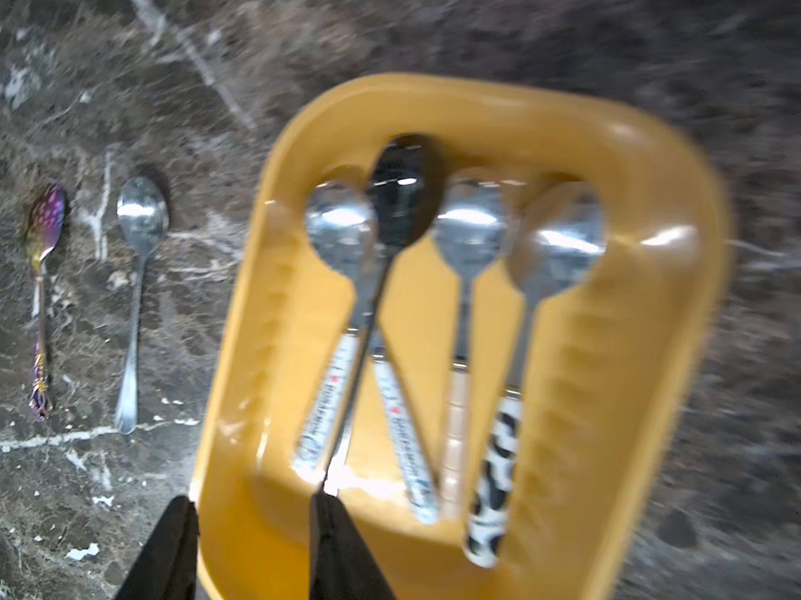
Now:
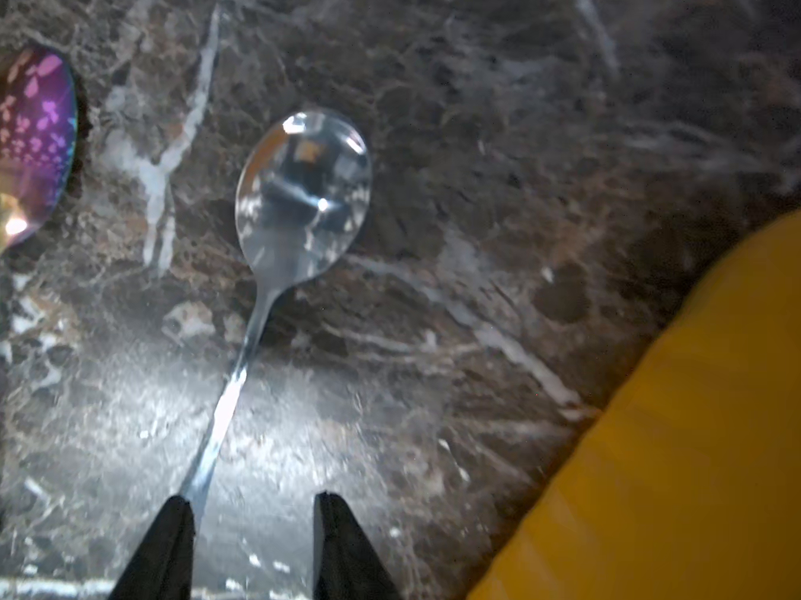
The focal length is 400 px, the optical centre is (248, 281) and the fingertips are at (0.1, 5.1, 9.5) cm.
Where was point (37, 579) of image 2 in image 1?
[72, 432]
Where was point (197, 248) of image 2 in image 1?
[115, 246]
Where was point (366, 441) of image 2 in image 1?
[200, 322]
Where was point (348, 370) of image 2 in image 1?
[184, 287]
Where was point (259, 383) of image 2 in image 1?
[150, 303]
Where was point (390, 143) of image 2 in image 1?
[177, 182]
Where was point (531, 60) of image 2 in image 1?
[221, 135]
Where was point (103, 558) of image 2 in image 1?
[98, 413]
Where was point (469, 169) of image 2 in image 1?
[210, 184]
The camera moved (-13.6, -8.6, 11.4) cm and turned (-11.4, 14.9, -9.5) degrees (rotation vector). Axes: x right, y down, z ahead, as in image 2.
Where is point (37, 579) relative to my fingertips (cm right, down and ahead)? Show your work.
Same point in image 1: (72, 432)
Lens distortion: small
Without the rotation = (72, 432) rotated by (11.4, -14.9, 9.5) degrees = (-78, 321)
Parallax in y = 321 - 579 = -258 px
Pixels from centre = 321 - 281 = 40 px
Depth = (focal length * move down - pixels from centre * move ahead) / parallax = (400 * (-8.6) - 40 * 11.4) / (-258) = (-3440 - 456) / (-258) = -3896 / (-258) = 15.1 cm
Right of the camera: about -8.0 cm
Down from the camera: about 10.5 cm
Offset = (right, down, depth) - fingertips = (-8.0, 10.5, 15.1) - (0.1, 5.1, 9.5) = (-8.1, 5.4, 5.6) cm
Between the fingers? no
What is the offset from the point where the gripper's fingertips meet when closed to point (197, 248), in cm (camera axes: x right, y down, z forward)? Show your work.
Same point in image 1: (115, 246)
Lens distortion: small
Without the rotation = (115, 246) rotated by (11.4, -14.9, 9.5) degrees = (-8, 117)
Parallax in x = -8 - 197 = -205 px
Pixels from centre = -8 - 248 = -256 px
Depth = (focal length * move right - pixels from centre * move ahead) / parallax = (400 * (-13.6) - (-256) * 11.4) / (-205) = (-5440 - (-2918.4)) / (-205) = -2521.6 / (-205) = 12.3 cm
Right of the camera = (x - centre x) * depth / focal length = (197 - 248) * 12.3 / 400 = -1.6 cm
Down from the camera = (y - centre y) * depth / focal length = (248 - 281) * 12.3 / 400 = -1.0 cm
Offset = (right, down, depth) - fingertips = (-1.6, -1.0, 12.3) - (0.1, 5.1, 9.5) = (-1.7, -6.1, 2.8) cm
Between the fingers? no
